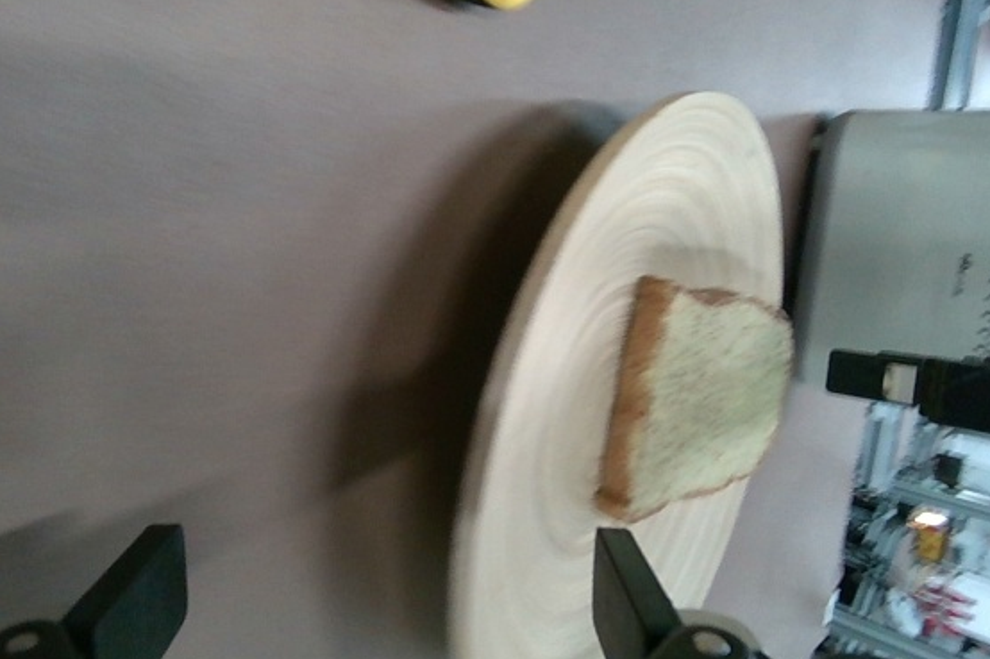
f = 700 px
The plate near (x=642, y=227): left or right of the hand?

From what I can see, right.

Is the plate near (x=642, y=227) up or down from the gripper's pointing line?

It's up.

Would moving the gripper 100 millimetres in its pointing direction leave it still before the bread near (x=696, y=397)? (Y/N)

Y

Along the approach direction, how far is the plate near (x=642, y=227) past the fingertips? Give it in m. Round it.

0.12 metres.

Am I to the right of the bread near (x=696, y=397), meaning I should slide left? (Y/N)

N

